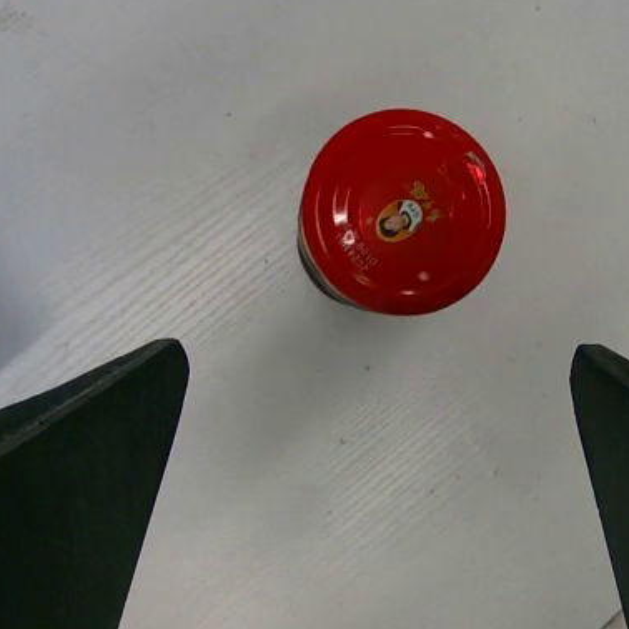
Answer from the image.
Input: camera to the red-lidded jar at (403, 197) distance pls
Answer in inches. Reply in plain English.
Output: The red-lidded jar at (403, 197) appears at a camera distance of 7.7 in.
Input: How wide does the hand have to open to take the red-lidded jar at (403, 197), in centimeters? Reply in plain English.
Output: The red-lidded jar at (403, 197) is roughly 6.2 cm across.
